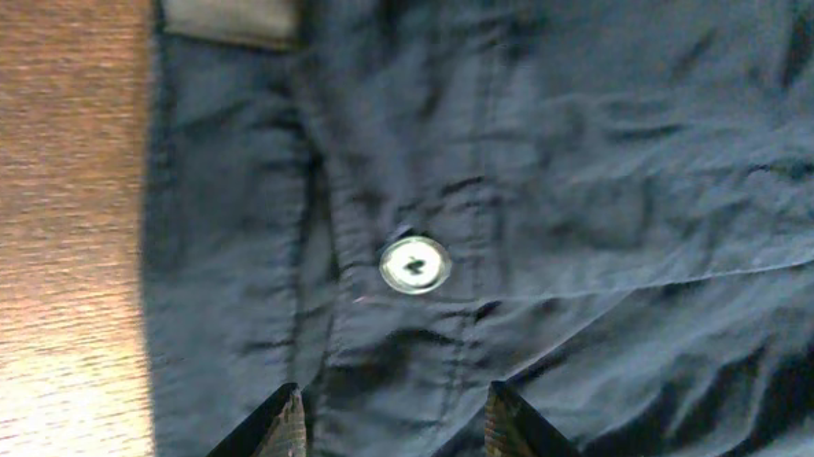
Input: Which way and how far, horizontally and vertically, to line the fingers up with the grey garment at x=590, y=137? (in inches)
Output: That's 2.5 in to the right and 1.6 in up.
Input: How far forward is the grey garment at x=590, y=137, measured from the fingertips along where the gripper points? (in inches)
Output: 3.1 in or so.
